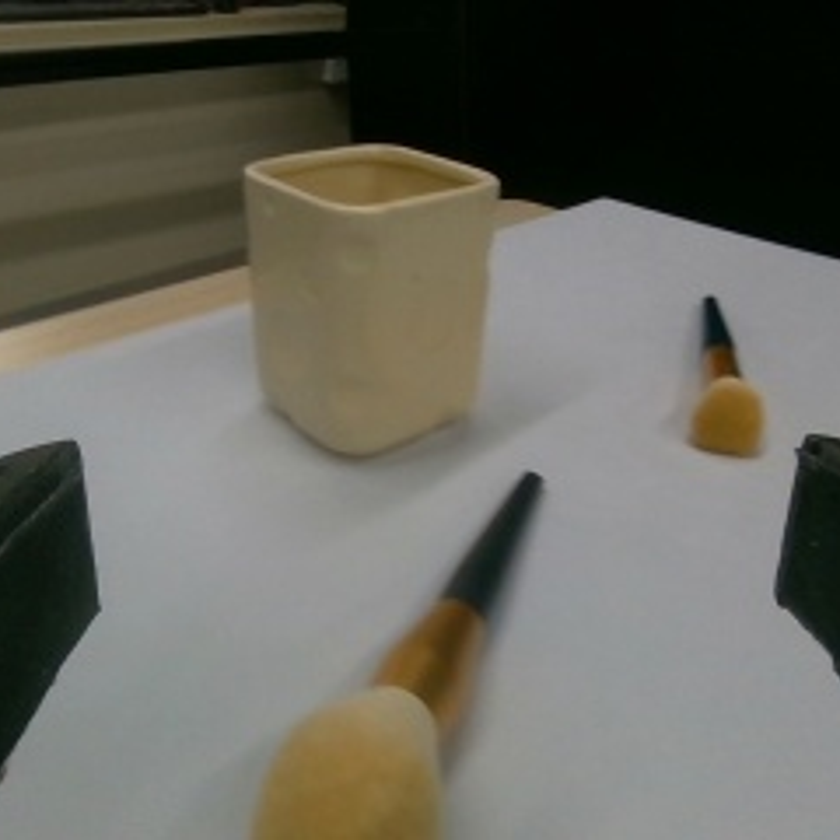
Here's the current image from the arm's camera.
Estimate the physical length of the cream square cup from the picture. Answer in inches.
5.4

Compute the depth of the cream square cup in camera coordinates. Answer in inches.
10.2

Width of the cream square cup please. Answer in inches.
3.7

In the actual world, the cream square cup at (369, 215) is how far from the brush at (351, 789), in inches?
7.1

